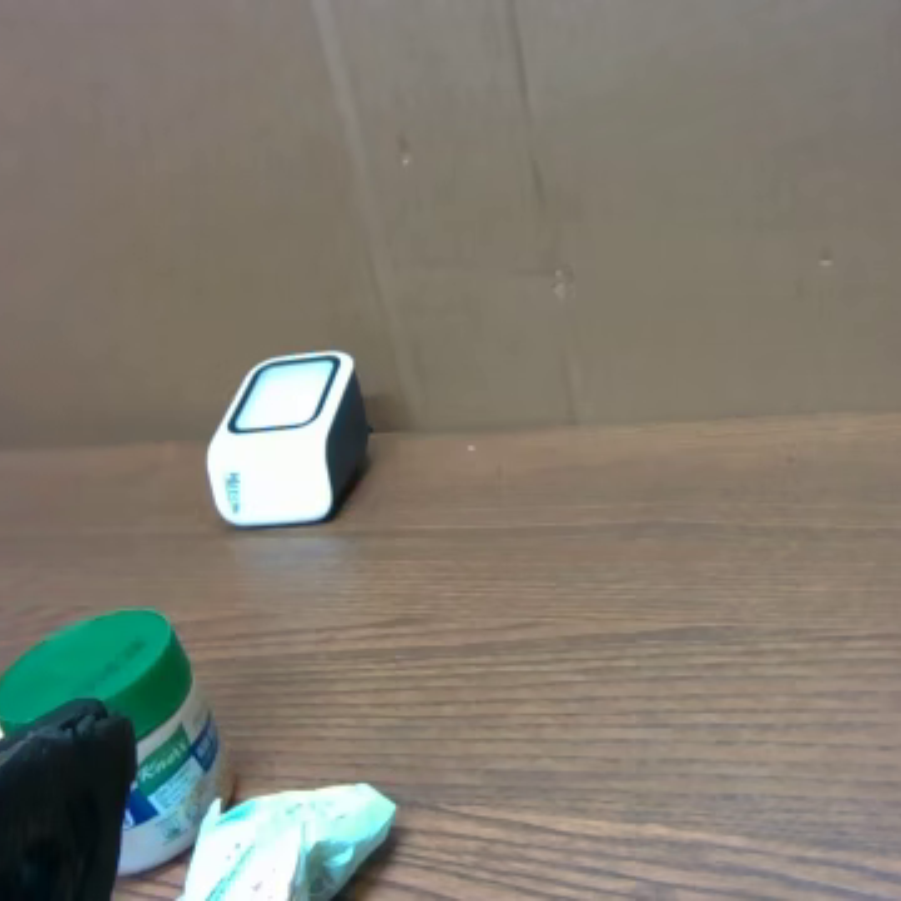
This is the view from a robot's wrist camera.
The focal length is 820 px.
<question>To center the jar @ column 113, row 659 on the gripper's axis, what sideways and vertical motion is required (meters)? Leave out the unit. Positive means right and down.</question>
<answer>(-0.169, 0.133)</answer>
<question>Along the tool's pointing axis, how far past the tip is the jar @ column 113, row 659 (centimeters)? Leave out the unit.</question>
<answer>17.6</answer>
